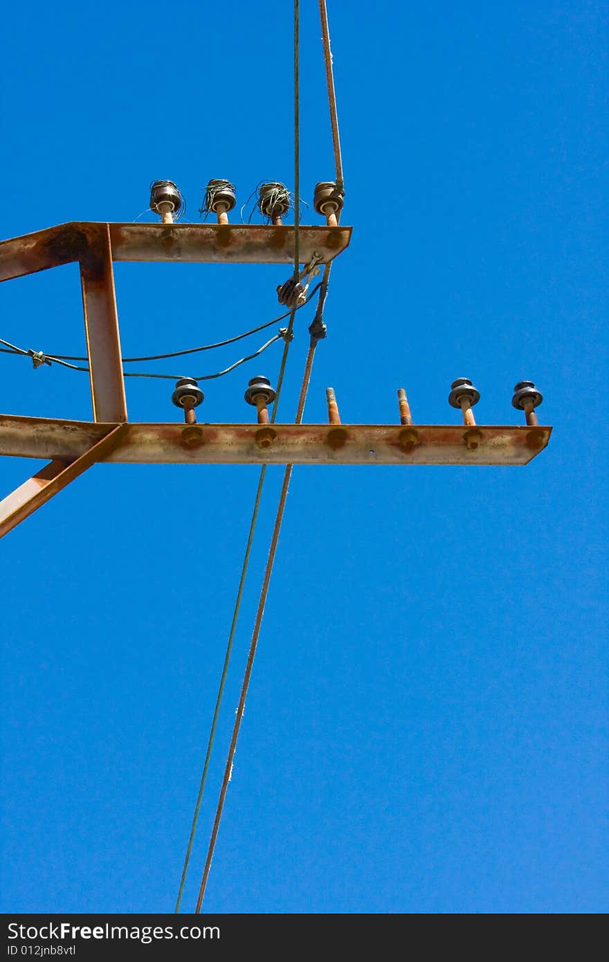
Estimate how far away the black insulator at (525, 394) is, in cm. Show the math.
Endpoints: (512, 397), (543, 397)
Real size: about 16.2 cm
Size in pixels = 543 - 512 = 31 px
Focal length: about 1400 px
Distance from the camera = focal length * real size / size in pixels = 1400 * 16.2 / 31 = 731.6 cm
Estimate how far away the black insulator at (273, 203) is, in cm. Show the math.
Endpoints: (273, 181), (273, 224)
Real size: about 24.9 cm
Size in pixels = 224 - 181 = 43 px
Distance from the camera = focal length * real size / size in pixels = 1400 * 24.9 / 43 = 810.7 cm
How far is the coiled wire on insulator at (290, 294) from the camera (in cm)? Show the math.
Endpoints: (278, 303), (303, 285)
Real size: about 18.1 cm
Size in pixels = sqrt((303 - 278)^2 + (303 - 285)^2) = 31 px
Distance from the camera = focal length * real size / size in pixels = 1400 * 18.1 / 31 = 817.4 cm
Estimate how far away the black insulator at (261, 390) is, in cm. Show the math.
Endpoints: (245, 393), (275, 393)
Real size: about 15.8 cm
Size in pixels = 275 - 245 = 30 px
Distance from the camera = focal length * real size / size in pixels = 1400 * 15.8 / 30 = 737.3 cm
